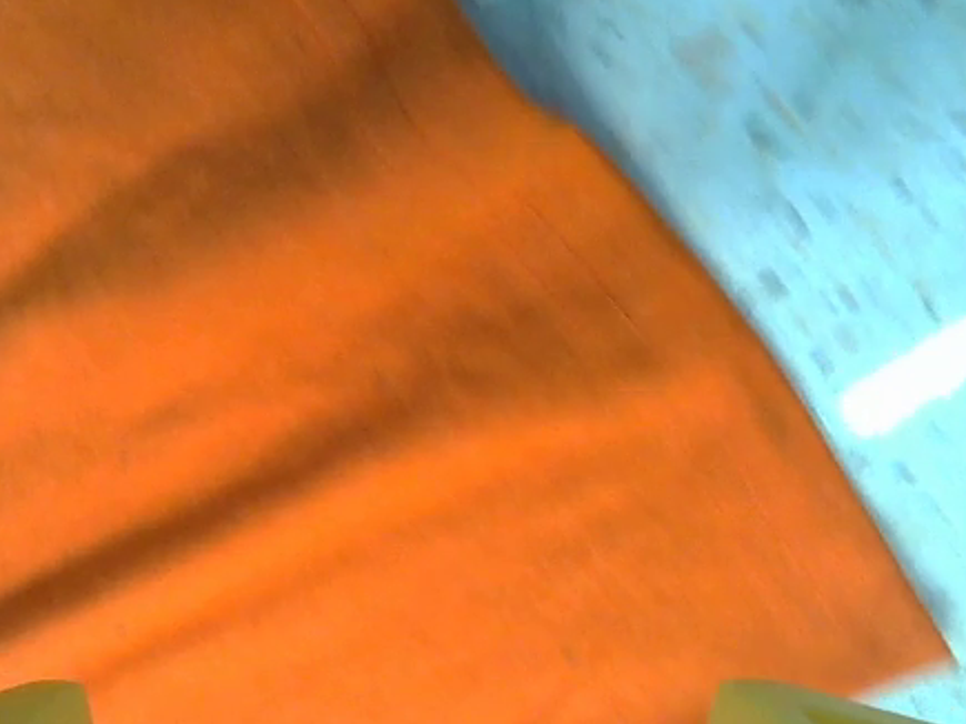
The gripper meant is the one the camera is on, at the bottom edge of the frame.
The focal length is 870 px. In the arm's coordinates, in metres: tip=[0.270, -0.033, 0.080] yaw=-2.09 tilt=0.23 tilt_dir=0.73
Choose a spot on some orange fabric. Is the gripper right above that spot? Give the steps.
Orange fabric: pixel (163, 336)
Going straight down, the gripper lands at: (482, 442)
Offset right in the picture ≈ -0.061 m
Offset up in the picture ≈ 0.017 m
Picture right, in the arm's axes = (cos(yaw), sin(yaw)) = (cos(-2.09), sin(-2.09)) = (-0.496, -0.868)
Picture up, in the arm's axes = (-sin(yaw), cos(yaw)) = (0.868, -0.496)
Move = offset right × picture right + offset up × picture up = -0.061 × (-0.496, -0.868) + 0.017 × (0.868, -0.496) = (0.045, 0.045) m
Goal = tip + move = (0.270, -0.033) + (0.045, 0.045) = (0.315, 0.012) m
Length of the move = √(0.045² + 0.045²) = 0.064 m
Lined up (within 0.02 m)? 0.064 ≥ 0.02, so no
